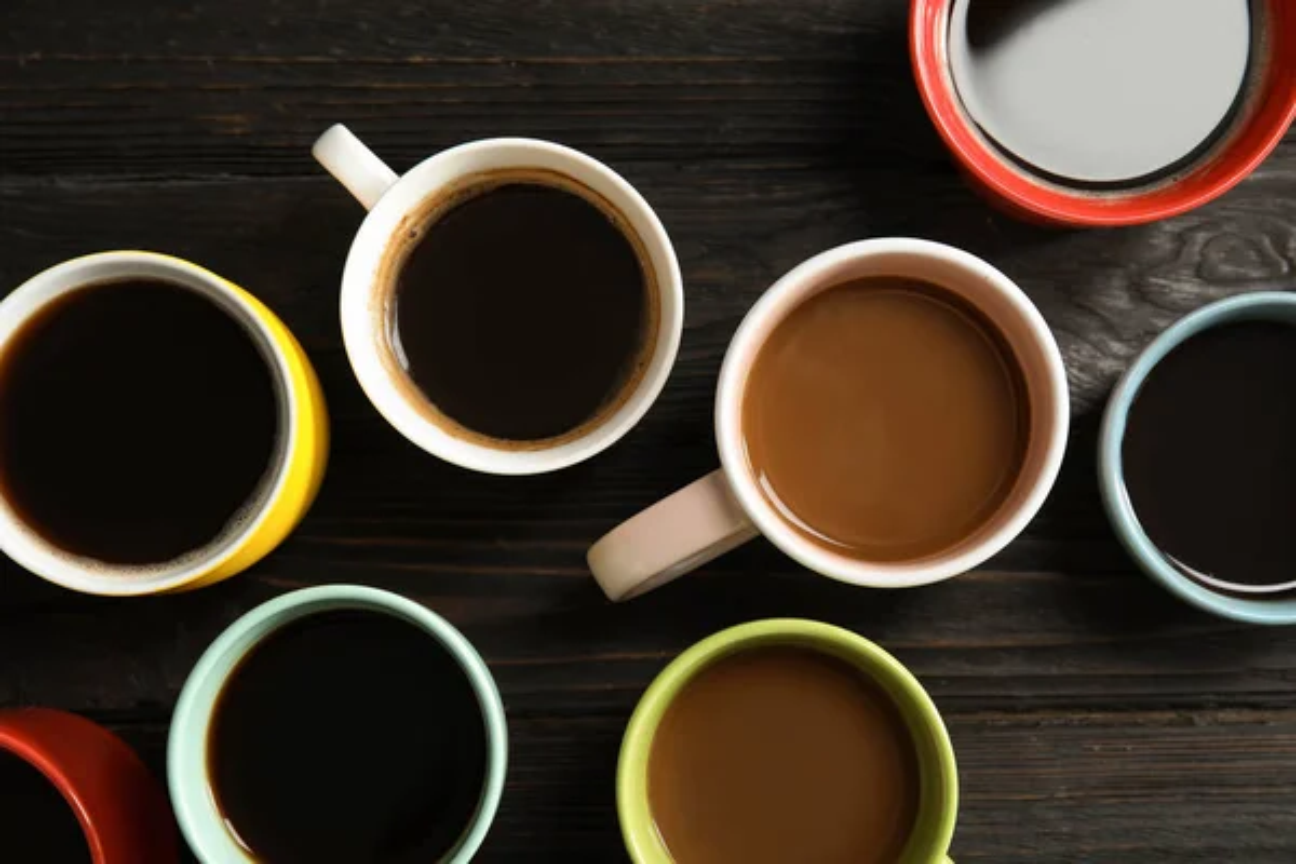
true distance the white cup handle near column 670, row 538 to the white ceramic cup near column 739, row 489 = 2.0 centimeters.
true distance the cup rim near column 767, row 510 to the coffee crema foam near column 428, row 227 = 11.8 centimeters.
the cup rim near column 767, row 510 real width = 8.2 centimeters.
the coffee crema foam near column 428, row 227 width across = 7.1 centimeters.
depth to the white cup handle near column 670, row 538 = 46.9 centimeters.
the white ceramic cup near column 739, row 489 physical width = 7.7 centimeters.
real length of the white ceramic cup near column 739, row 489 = 12.0 centimeters.
